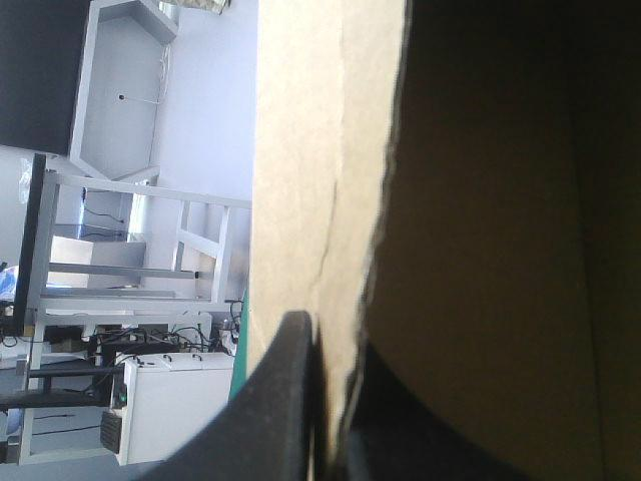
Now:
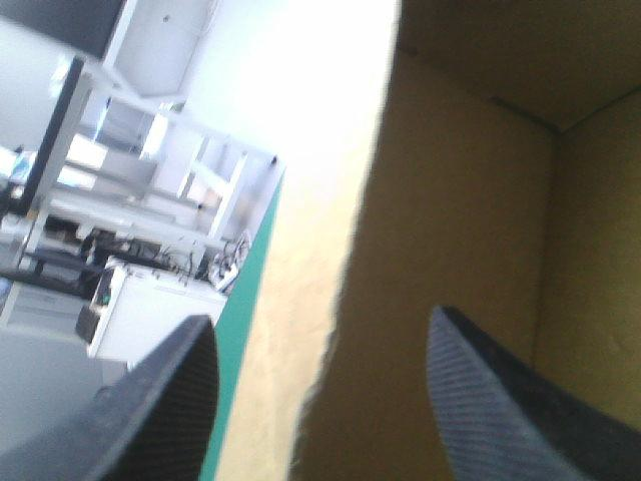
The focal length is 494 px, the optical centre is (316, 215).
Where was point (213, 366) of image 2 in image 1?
on the gripper
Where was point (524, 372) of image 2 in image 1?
on the gripper
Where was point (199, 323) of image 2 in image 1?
on the gripper
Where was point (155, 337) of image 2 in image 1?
[184, 422]
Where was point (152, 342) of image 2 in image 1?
[182, 428]
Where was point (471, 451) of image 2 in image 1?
on the gripper
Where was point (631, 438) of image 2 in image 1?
on the gripper
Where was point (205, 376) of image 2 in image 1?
on the gripper
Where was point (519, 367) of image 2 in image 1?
on the gripper
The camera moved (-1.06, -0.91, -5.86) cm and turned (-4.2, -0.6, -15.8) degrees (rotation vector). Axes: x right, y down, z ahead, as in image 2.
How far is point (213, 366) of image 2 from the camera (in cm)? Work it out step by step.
Match in image 1: it moves with the camera, so can't triangulate
Depth ≈ 11.4 cm
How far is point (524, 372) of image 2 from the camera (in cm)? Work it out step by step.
Match in image 1: it moves with the camera, so can't triangulate
Depth ≈ 8.7 cm
